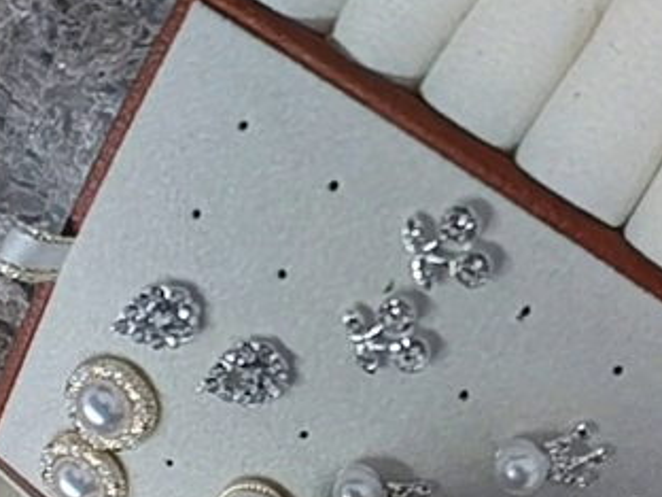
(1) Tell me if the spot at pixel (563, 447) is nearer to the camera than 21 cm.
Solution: Yes.
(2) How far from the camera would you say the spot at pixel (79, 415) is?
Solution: The spot at pixel (79, 415) sits about 10.7 cm away.
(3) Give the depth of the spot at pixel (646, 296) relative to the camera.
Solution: I'd estimate 8.4 cm.
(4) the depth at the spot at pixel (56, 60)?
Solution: Looks like 12.7 cm.
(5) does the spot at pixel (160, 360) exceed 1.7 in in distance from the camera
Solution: Yes.
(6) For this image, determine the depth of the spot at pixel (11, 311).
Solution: Looks like 14.1 cm.
